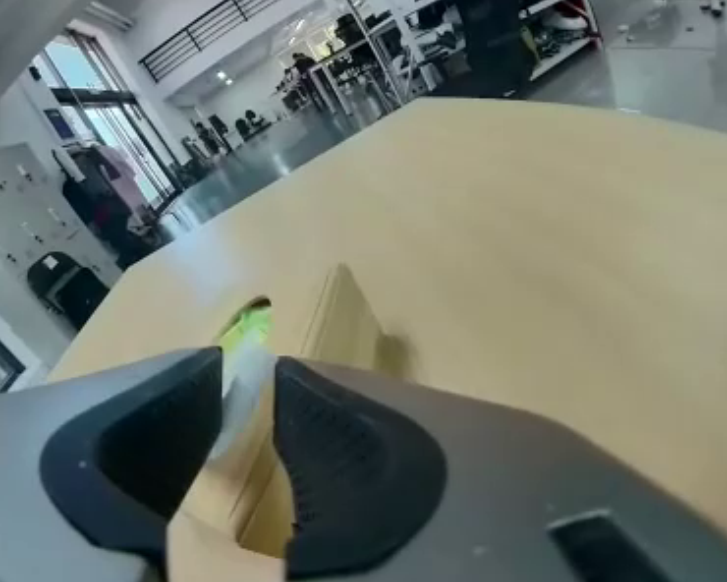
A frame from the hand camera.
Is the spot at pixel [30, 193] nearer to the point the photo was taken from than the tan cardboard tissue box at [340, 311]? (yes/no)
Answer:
no
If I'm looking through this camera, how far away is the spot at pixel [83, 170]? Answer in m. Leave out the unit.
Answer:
1.821
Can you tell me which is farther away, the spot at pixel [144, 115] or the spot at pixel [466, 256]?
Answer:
spot at pixel [144, 115]
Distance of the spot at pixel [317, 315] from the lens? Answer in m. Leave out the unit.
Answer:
0.166
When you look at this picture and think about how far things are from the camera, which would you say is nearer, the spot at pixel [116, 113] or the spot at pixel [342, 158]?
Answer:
spot at pixel [342, 158]
